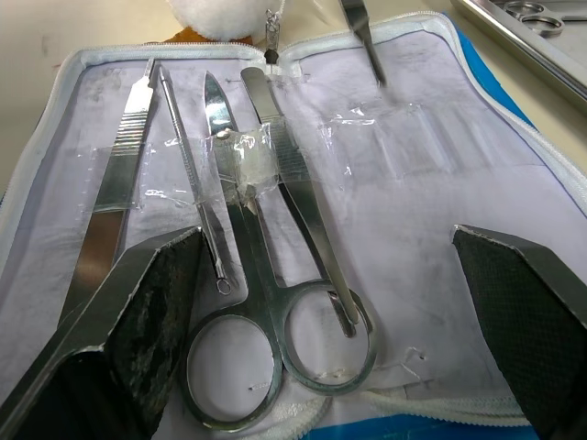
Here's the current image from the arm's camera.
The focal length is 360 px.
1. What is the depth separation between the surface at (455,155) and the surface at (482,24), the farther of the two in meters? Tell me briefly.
Approximately 0.065 m.
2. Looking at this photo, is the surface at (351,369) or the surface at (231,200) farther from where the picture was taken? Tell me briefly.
The surface at (231,200) is further.
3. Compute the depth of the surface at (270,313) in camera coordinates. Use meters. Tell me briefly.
It's about 0.089 m away.
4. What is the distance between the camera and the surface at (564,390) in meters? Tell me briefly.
About 0.062 m.
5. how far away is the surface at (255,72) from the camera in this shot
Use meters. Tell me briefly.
0.142 m from the camera.
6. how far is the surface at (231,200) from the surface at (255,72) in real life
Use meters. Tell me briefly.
I get 0.063 m.
